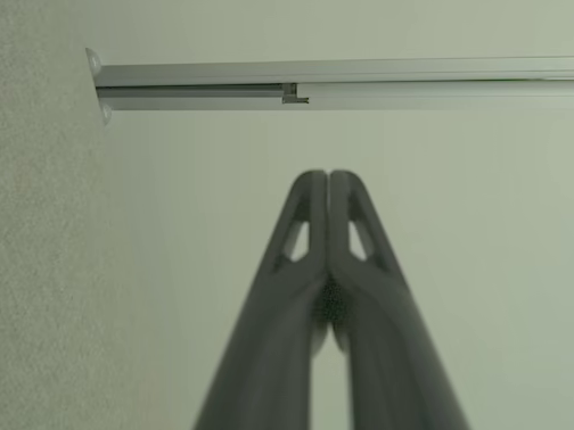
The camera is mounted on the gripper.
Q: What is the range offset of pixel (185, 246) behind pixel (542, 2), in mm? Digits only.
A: 236
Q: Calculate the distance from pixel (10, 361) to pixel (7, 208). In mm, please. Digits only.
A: 74
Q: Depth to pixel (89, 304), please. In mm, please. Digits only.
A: 385
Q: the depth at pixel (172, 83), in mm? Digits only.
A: 726
